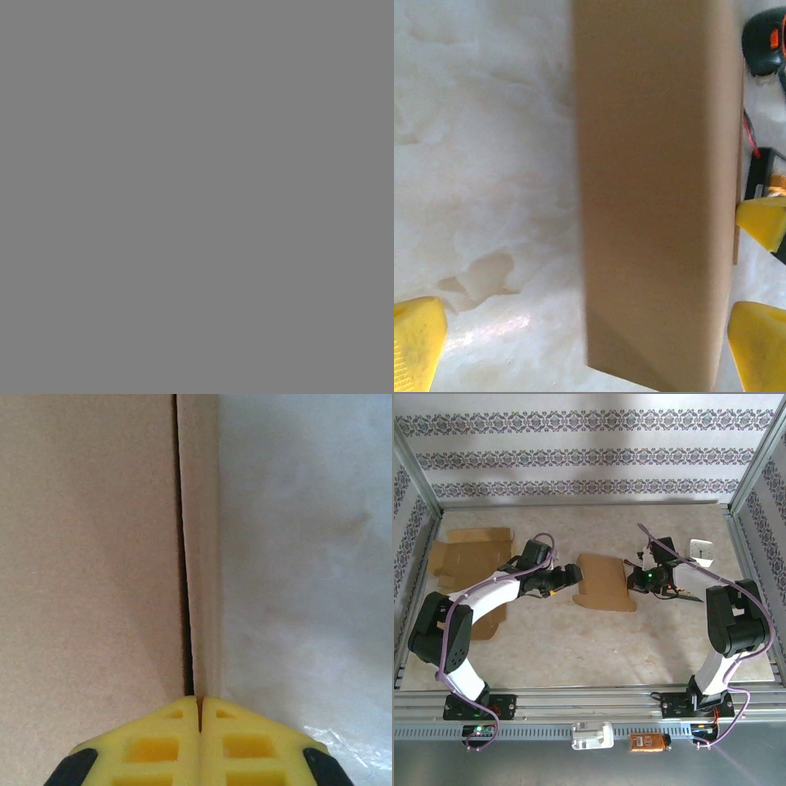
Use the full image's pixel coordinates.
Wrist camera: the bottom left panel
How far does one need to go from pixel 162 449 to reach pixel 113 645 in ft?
0.261

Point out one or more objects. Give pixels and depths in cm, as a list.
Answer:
- paper box (57, 540): 12.7 cm

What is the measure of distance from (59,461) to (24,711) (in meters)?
0.108

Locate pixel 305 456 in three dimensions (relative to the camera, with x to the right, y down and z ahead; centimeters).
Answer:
(3.8, -4.7, 11.2)

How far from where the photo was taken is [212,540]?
5.17 inches

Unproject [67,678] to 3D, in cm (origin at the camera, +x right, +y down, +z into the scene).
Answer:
(-5.5, 3.8, 13.7)

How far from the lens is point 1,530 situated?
0.419 feet

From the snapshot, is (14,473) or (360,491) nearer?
(360,491)

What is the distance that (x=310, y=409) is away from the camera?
0.109 m

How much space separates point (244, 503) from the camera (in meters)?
0.127

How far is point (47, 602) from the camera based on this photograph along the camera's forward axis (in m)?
0.132

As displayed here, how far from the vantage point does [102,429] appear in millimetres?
119

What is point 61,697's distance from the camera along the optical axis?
13.9cm

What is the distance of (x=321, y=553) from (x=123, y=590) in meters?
0.076

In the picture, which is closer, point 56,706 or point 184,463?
point 184,463

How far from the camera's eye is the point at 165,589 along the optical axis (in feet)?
0.415

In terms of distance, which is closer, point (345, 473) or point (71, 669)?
point (345, 473)
